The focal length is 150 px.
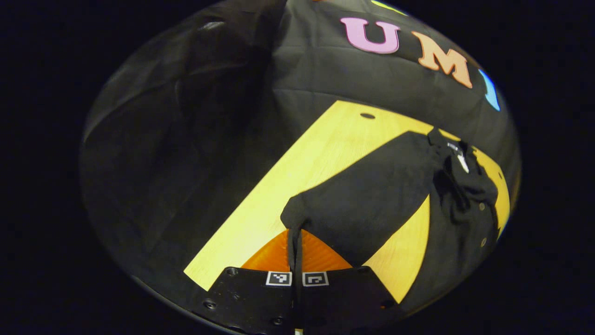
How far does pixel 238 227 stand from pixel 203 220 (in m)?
0.367

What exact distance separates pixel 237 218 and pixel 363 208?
0.177m

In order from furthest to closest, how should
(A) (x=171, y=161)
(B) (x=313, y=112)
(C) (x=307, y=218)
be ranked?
(B) (x=313, y=112) → (A) (x=171, y=161) → (C) (x=307, y=218)

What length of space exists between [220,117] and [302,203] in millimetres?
476

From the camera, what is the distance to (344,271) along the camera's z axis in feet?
0.212

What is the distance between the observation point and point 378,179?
0.222 m

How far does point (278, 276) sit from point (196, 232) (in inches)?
19.41

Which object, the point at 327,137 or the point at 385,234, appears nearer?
the point at 385,234

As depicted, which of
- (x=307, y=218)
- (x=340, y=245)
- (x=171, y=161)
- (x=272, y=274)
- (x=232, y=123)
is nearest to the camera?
(x=272, y=274)

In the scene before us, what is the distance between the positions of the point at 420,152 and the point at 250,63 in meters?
0.732

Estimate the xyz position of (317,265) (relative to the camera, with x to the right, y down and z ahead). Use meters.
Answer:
(0.014, 0.074, 0.081)

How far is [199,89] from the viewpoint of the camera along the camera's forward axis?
0.313 meters

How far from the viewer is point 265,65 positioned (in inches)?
23.07

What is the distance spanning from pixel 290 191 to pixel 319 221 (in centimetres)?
6.8

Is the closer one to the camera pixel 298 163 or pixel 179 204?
pixel 298 163

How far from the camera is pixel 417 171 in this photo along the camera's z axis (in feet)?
0.732

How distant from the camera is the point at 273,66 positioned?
0.635 metres

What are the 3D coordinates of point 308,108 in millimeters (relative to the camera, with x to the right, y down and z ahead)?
(67, -390, 767)

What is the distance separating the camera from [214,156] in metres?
0.479

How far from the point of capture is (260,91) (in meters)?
0.649

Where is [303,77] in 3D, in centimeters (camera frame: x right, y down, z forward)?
(3.6, -55.5, 64.3)

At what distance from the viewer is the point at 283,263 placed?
3.22 inches

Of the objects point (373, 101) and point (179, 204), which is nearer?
point (179, 204)
